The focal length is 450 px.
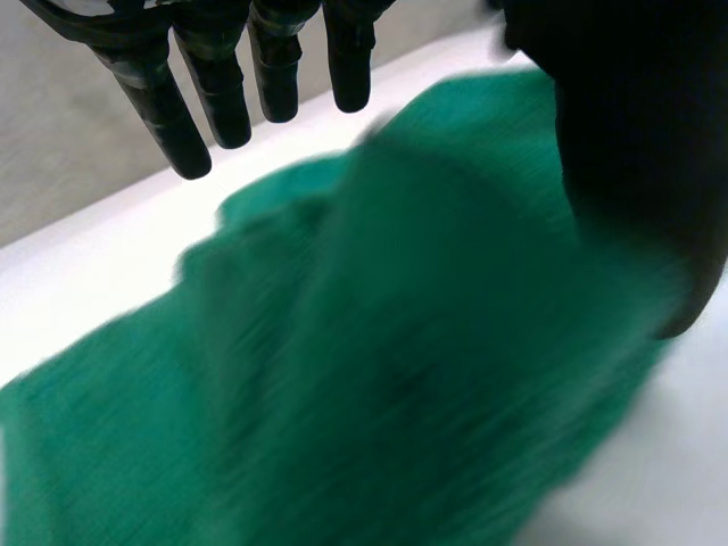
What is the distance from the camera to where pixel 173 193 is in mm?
521

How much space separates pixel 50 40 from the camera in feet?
1.732

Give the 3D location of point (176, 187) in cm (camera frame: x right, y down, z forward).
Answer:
(-22.8, -10.9, 53.9)

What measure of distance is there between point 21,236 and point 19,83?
180mm

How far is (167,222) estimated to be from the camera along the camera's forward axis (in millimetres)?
440

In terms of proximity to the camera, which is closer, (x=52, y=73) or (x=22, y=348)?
(x=22, y=348)

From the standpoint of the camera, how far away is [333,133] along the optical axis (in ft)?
1.830

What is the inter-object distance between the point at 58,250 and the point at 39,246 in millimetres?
63

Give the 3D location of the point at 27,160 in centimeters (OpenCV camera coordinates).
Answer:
(-41.1, -14.1, 53.9)

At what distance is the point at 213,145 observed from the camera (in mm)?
671

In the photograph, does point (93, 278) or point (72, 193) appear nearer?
point (93, 278)

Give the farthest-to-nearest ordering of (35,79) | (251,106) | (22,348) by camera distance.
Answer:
(251,106)
(35,79)
(22,348)

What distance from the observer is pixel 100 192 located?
0.595m

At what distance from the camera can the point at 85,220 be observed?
53.6 centimetres

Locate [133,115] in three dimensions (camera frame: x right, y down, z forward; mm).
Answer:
(-313, -218, 598)

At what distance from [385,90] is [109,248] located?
45.4cm

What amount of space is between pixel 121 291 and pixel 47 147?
34.4 centimetres

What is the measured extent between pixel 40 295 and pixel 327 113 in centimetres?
43.5

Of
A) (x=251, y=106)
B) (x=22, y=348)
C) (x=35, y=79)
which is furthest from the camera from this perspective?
(x=251, y=106)

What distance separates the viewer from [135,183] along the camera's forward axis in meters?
0.616

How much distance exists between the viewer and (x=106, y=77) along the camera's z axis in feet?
1.869

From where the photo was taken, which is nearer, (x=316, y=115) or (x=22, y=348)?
(x=22, y=348)

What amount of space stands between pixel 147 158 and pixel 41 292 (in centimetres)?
30.4
